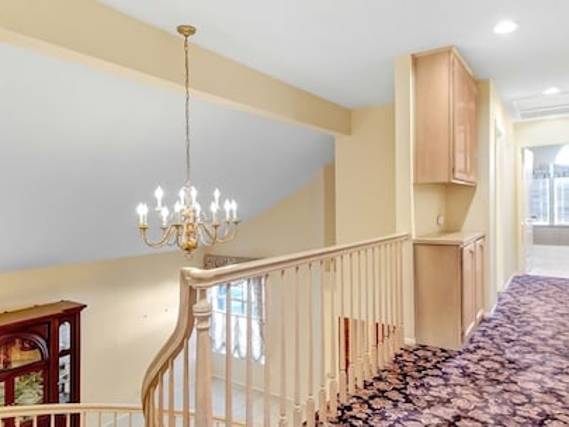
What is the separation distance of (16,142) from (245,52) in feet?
6.21

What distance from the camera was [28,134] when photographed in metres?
3.28

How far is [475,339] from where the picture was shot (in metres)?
3.83

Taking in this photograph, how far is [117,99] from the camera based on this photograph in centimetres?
344

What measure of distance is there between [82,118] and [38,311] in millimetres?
3060

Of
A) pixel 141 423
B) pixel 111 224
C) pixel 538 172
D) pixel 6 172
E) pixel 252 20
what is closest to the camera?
pixel 252 20

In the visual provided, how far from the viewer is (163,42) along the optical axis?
120 inches

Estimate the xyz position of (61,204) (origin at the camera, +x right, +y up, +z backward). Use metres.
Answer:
(-2.26, 0.09, -4.34)

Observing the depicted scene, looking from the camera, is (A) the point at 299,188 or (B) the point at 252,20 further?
(A) the point at 299,188

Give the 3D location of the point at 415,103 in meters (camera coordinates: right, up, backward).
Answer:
(1.10, 0.93, -3.77)

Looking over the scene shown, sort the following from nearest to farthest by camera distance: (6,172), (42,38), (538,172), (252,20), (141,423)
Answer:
(42,38), (252,20), (6,172), (141,423), (538,172)

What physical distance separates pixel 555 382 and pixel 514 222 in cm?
467

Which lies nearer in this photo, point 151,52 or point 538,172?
point 151,52

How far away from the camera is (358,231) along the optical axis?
550 cm

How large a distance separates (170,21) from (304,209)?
4.59 m

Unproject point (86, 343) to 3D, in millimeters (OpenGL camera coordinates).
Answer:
(-2803, -1838, -6001)

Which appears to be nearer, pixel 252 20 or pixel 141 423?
pixel 252 20

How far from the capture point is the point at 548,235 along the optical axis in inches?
426

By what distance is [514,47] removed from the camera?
11.9 feet

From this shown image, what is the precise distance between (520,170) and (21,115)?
279 inches

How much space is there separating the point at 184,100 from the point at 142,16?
3.25ft

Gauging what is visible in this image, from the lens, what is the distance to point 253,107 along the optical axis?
12.8 feet

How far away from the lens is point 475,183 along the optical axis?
14.9ft
